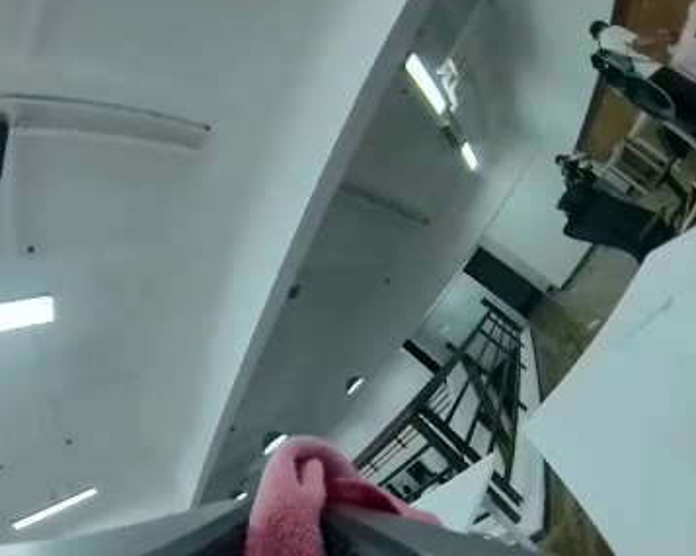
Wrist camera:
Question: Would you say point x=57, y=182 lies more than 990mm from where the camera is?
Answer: yes

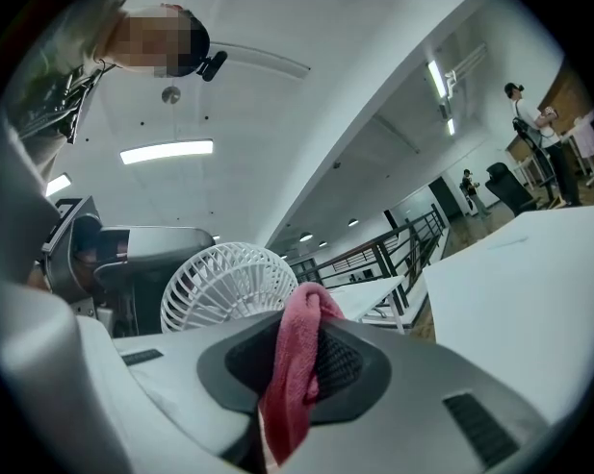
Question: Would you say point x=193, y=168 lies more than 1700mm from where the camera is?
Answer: yes

